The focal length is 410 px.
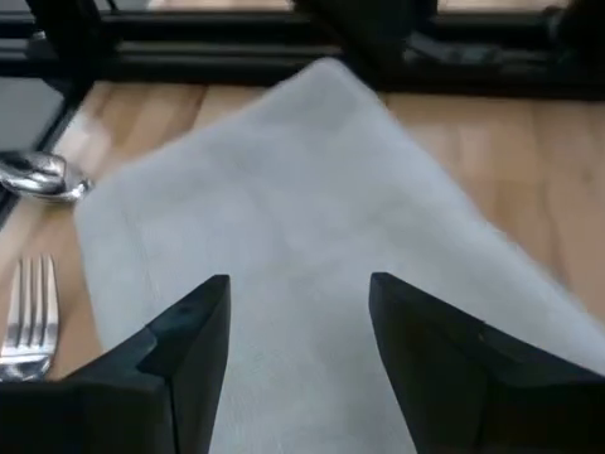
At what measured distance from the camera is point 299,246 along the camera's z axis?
0.723ft

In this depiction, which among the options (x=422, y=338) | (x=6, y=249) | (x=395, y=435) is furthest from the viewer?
(x=6, y=249)

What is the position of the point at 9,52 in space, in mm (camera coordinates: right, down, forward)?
(-234, -140, 301)

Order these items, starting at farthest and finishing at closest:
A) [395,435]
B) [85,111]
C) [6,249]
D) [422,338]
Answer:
[85,111]
[6,249]
[395,435]
[422,338]

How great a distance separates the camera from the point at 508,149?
259 millimetres

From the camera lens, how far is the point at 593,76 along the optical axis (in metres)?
0.267

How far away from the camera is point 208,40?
314 millimetres

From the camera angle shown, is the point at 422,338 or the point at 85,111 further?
the point at 85,111

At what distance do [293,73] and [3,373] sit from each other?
9.96 inches

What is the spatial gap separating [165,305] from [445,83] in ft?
0.748

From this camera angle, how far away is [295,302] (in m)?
0.203

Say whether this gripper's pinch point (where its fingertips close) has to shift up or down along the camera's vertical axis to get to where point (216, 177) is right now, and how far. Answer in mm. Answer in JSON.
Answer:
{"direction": "up", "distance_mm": 49}

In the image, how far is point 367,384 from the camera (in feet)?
0.594

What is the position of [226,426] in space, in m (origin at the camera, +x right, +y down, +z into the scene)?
(-0.033, 0.086, 0.172)

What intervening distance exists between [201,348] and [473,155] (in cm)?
23.1

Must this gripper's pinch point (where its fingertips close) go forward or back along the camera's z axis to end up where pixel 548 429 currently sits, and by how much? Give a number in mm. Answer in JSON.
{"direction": "back", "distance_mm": 57}

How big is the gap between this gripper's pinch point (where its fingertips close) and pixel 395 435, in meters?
0.098

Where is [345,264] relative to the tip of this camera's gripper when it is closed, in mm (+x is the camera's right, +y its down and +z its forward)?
(22, 1, 103)

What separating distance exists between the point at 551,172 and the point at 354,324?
15.1 centimetres

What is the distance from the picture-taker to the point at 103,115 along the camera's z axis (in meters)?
0.290

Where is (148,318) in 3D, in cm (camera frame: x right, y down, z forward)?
(-7.8, 4.6, 19.9)

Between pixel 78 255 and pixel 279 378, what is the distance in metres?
0.135

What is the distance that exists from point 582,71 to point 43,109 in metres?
0.375

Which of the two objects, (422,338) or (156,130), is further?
(156,130)

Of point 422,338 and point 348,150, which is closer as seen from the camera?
point 422,338

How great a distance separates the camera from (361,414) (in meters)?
0.175

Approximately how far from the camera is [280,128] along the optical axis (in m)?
0.269
